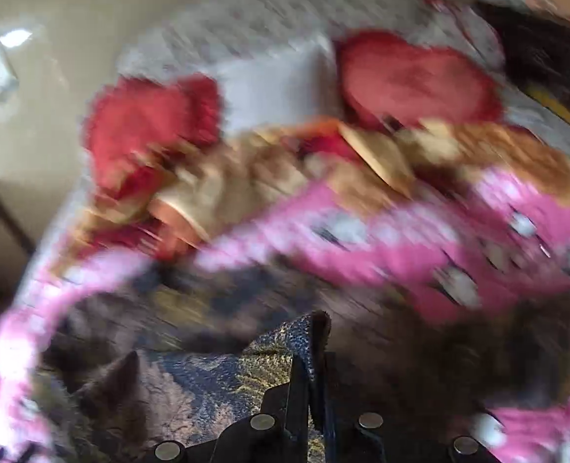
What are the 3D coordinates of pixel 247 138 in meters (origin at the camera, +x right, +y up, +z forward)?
(-0.059, 0.148, 0.465)

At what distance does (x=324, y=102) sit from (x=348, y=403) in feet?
2.246

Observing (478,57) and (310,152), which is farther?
(478,57)

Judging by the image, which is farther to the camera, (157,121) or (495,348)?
(157,121)

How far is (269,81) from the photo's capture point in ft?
2.078

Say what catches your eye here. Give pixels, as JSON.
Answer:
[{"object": "patterned cloth", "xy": [225, 373]}]

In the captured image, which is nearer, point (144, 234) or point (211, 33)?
point (144, 234)

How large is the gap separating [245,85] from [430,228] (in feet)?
1.778

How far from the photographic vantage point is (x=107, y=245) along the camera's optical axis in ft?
1.181

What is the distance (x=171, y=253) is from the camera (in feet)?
1.095

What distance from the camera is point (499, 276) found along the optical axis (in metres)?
0.274

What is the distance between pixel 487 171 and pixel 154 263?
0.458 meters

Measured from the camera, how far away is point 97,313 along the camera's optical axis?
0.942 feet

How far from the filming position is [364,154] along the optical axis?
351 mm

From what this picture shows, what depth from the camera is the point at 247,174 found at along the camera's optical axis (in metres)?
0.363

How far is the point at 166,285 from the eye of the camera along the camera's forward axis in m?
0.301

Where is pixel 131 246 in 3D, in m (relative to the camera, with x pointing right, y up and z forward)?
(-0.200, -0.013, 0.363)

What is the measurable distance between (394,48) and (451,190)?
500 mm
